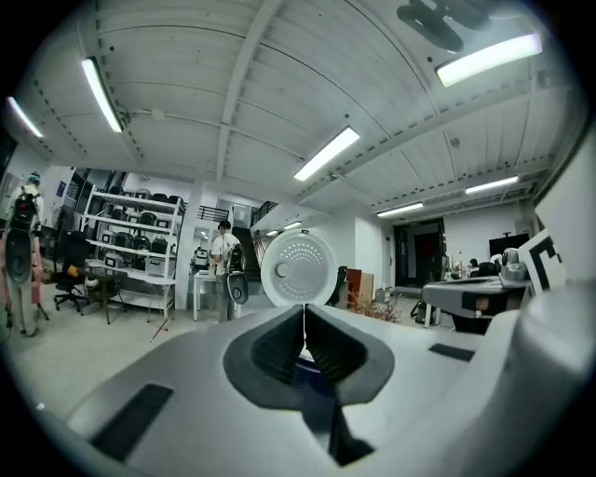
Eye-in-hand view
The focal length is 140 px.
Judge whether the round perforated plate located at 299,269 lies more than 0.6 ft away from the camera.
yes
Let me know the depth of the surface at 428,192. Measure in feet.
8.5 ft
If you measured straight from the surface at 358,178 to the round perforated plate located at 299,269 with a ruler, what would you get, in feet?
9.5 ft
Checking: how far is the surface at 428,192 from the surface at 312,210, in feet?
10.1 ft
Camera-to-surface at 316,186 range, in feet?
10.0 ft
Find the real distance, not the image one, between the surface at 316,186 and the surface at 398,265. Measure in feet.
13.3 ft
